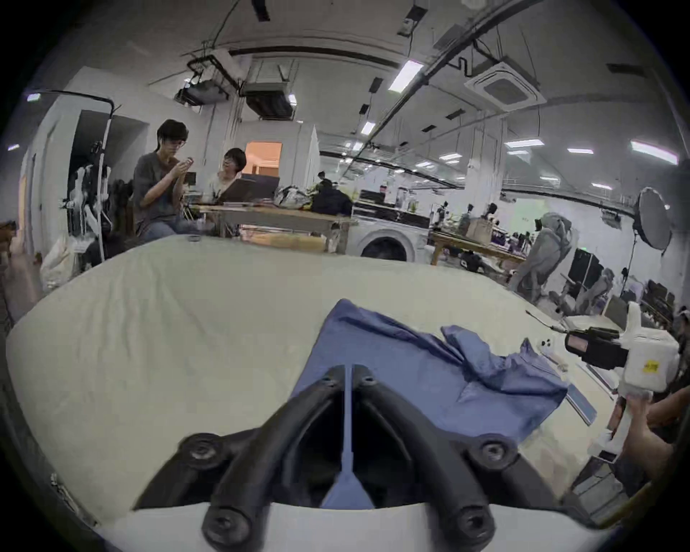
1. Can you tell how far point (449, 241) is from the camera? Reply in plain English.
Roughly 1.41 m.
2. Straight-line distance, point (408, 112) to point (441, 238)? Reply in plain English.
The distance is about 7.92 m.
3. What is the true 3D distance from point (289, 311) to point (449, 241)? Reply in plain English.
About 1.37 m apart.
